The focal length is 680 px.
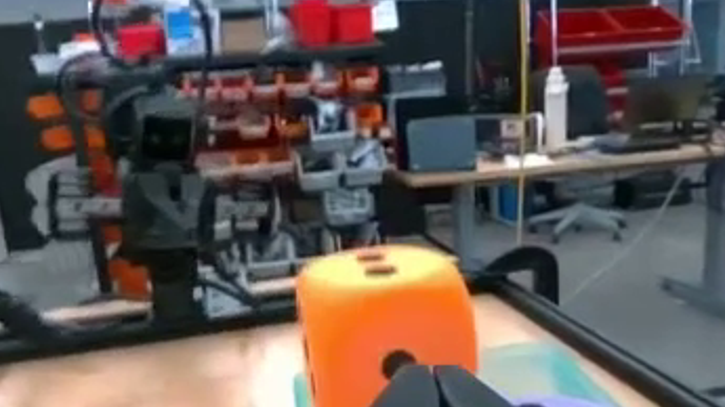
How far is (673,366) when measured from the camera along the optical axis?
2.30m

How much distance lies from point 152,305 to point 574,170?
1863mm

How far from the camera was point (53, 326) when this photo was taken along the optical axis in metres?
0.71

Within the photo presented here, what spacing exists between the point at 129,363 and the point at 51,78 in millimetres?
2183

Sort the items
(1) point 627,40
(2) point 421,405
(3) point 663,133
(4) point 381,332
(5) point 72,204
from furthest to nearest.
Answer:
(1) point 627,40 > (3) point 663,133 > (5) point 72,204 > (4) point 381,332 > (2) point 421,405

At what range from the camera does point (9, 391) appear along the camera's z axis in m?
0.62

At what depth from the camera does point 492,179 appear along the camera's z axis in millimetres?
2291

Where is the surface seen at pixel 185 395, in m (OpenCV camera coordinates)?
(-0.157, 0.171, 0.591)

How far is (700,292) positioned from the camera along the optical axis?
286.3 cm

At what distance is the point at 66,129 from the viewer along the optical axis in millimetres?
2593

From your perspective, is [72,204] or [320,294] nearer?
[320,294]

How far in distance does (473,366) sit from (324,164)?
201.4 cm

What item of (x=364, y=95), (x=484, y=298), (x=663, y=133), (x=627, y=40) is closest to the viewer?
(x=484, y=298)

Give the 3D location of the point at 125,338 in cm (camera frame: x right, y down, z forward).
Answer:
(-25.5, 14.6, 71.9)

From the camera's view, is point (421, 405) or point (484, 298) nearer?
point (421, 405)

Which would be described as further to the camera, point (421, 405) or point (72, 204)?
point (72, 204)

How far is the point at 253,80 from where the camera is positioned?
88.85 inches

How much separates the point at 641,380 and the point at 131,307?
1.840 feet

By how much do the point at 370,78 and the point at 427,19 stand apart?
72.01 inches

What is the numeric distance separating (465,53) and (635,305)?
1.79 m

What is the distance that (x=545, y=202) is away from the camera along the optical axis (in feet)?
13.55

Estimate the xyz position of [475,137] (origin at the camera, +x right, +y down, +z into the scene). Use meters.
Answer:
(0.400, -0.228, 2.448)

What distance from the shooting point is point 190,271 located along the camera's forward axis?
0.73 meters
